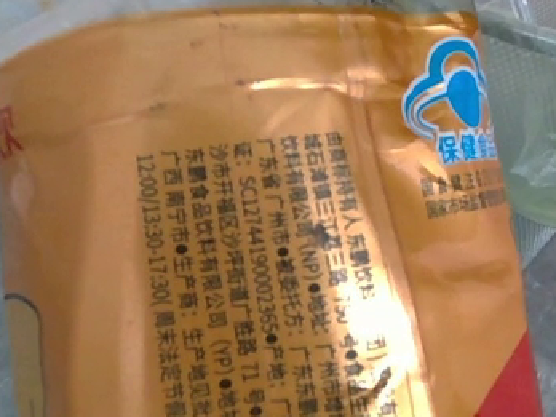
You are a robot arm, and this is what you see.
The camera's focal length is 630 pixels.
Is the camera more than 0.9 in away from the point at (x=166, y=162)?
Yes.
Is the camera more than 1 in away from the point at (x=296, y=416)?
Yes.
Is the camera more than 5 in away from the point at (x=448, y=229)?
No.
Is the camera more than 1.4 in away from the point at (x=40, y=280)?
Yes.
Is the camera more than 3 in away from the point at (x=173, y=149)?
No.
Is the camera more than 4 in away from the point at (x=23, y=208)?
No.
